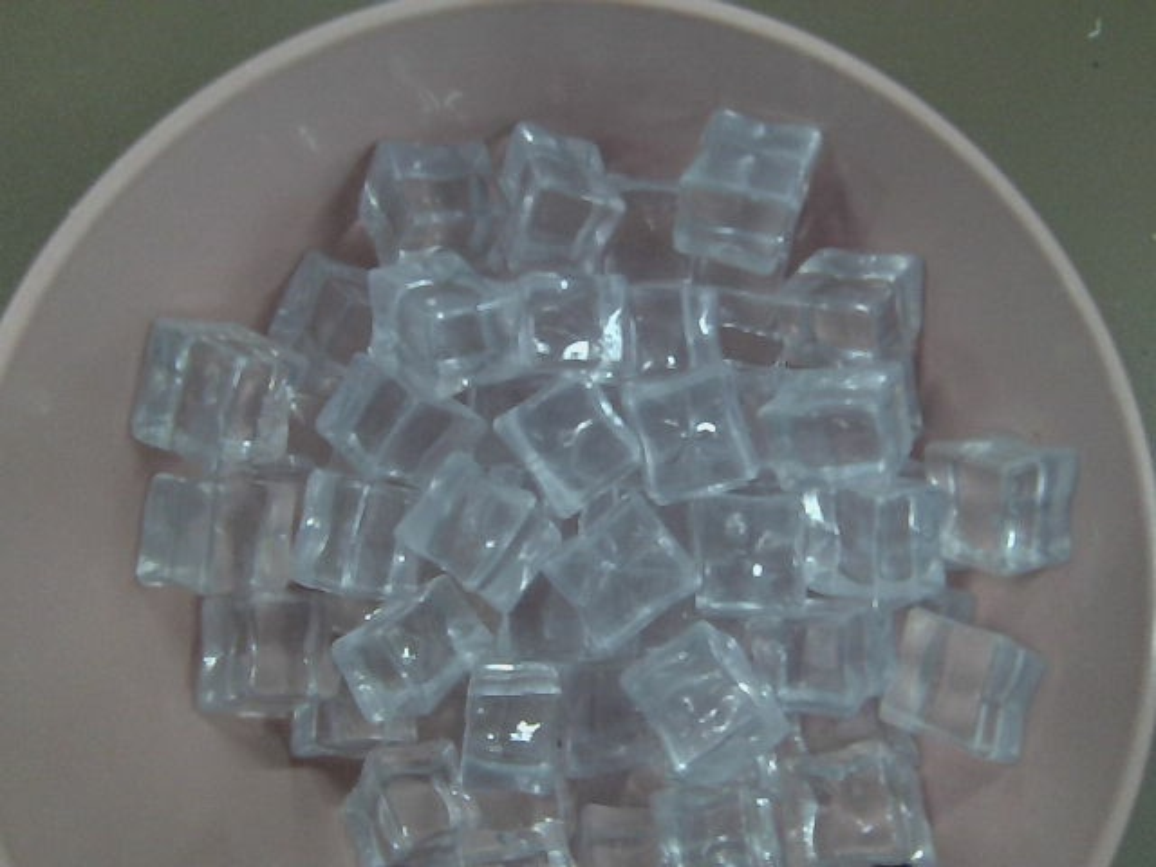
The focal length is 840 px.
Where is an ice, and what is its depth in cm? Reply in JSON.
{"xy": [961, 687], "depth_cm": 16.7}
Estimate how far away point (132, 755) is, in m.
0.155
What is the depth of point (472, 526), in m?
0.172
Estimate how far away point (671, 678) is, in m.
0.168
